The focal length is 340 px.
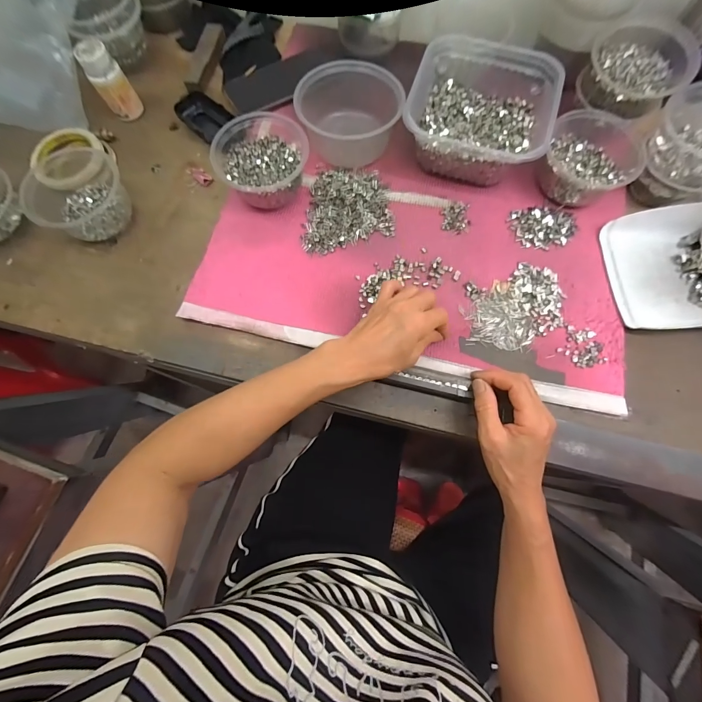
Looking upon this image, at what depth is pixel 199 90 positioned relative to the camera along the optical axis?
51.4 cm

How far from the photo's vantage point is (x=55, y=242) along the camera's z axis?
0.45m

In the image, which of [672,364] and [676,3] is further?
[676,3]

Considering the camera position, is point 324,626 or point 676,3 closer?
point 324,626

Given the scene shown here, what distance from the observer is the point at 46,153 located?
1.540 ft

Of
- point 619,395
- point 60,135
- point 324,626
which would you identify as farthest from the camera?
point 60,135

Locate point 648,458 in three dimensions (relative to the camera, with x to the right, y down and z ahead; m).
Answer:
(0.326, 0.117, 0.366)

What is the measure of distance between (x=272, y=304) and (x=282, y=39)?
47.1cm

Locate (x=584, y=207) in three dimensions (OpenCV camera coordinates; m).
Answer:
(0.304, -0.186, 0.435)

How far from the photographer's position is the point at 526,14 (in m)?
0.45

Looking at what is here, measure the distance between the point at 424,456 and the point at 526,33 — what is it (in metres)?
0.97

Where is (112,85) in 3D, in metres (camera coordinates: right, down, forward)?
(-0.327, -0.366, 0.463)

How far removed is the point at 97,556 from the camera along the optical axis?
0.21 metres

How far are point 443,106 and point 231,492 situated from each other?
0.93 metres

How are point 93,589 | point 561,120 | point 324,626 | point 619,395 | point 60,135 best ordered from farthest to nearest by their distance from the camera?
point 60,135 → point 561,120 → point 619,395 → point 324,626 → point 93,589

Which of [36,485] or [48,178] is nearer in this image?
[36,485]

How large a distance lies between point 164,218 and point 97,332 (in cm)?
17.7

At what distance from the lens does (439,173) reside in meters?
0.45

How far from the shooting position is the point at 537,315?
0.40 m

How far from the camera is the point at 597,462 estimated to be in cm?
36.3

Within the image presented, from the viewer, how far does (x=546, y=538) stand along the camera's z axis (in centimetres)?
32.0

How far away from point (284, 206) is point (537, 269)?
33.4cm

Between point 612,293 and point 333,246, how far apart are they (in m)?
0.35
